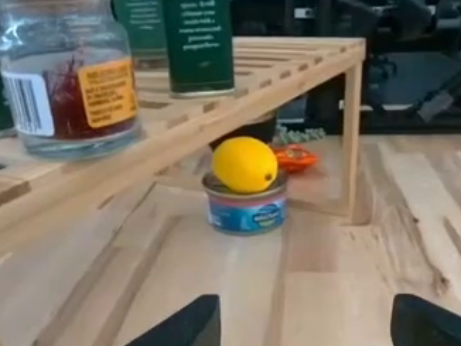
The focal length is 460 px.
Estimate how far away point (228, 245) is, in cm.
43.2
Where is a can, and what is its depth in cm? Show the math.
Location: (245, 213)
Edge pixels: (209, 204), (284, 201)
Size in pixels = √((284 - 209)² + (204 - 201)²) = 75 px
Physical size ≈ 7.2 cm
Distance = focal length × physical size / size in pixels = 460 × 7.2 / 75 = 44.2 cm
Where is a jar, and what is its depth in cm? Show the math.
Location: (67, 67)
Edge pixels: (3, 79), (128, 47)
Size in pixels = √((128 - 3)² + (79 - 47)²) = 129 px
Physical size ≈ 4.0 cm
Distance = focal length × physical size / size in pixels = 460 × 4.0 / 129 = 14.3 cm
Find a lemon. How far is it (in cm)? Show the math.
Location: (245, 164)
Edge pixels: (212, 165), (276, 165)
Size in pixels = 276 - 212 = 64 px
Physical size ≈ 6.0 cm
Distance = focal length × physical size / size in pixels = 460 × 6.0 / 64 = 43.1 cm
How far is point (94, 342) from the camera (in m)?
0.327
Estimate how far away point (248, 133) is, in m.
0.573
